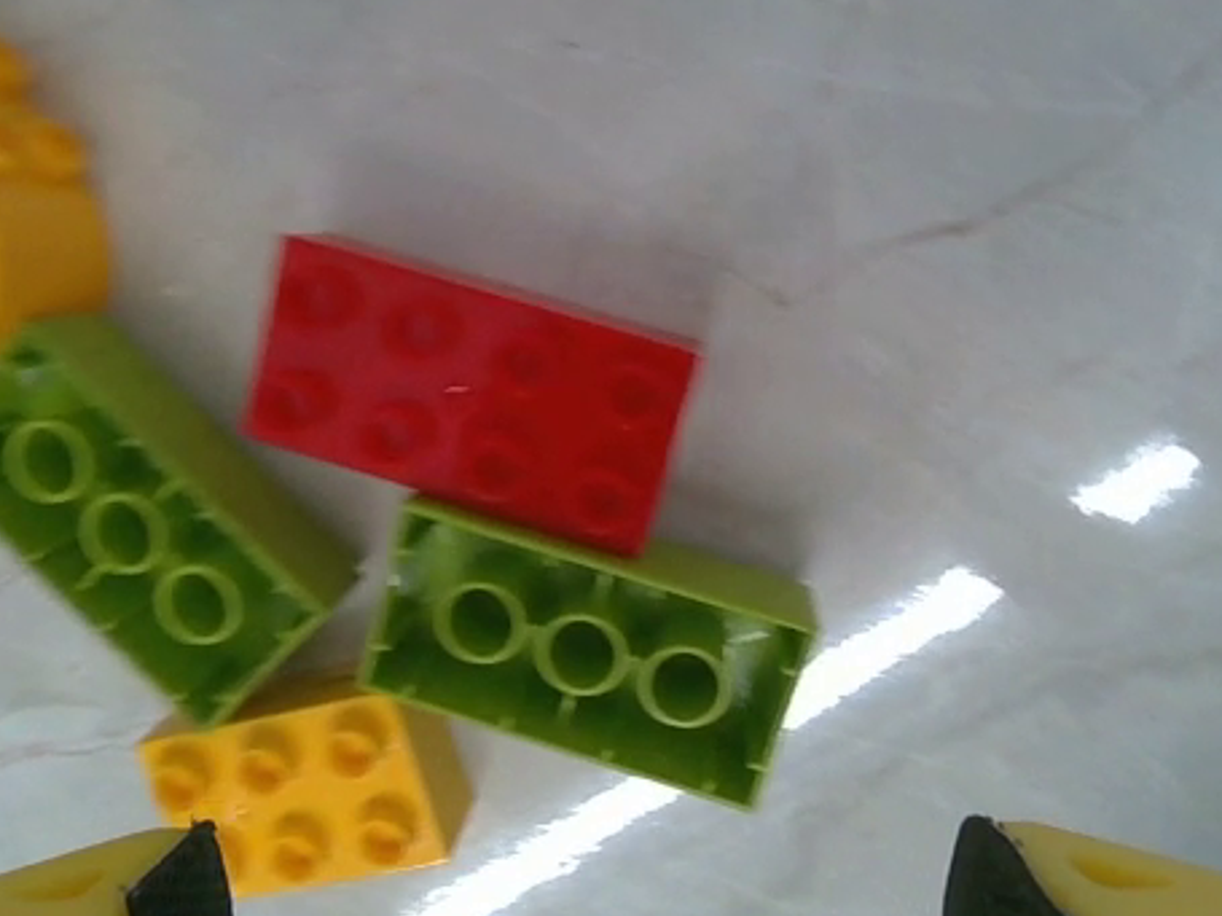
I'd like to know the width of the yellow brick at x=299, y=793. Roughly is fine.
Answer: Around 3 centimetres.
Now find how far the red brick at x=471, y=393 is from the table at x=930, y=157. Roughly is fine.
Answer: Around 8 centimetres.
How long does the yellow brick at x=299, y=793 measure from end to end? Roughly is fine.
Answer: Around 5 centimetres.
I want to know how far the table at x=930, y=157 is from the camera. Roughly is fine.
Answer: Around 15 centimetres.
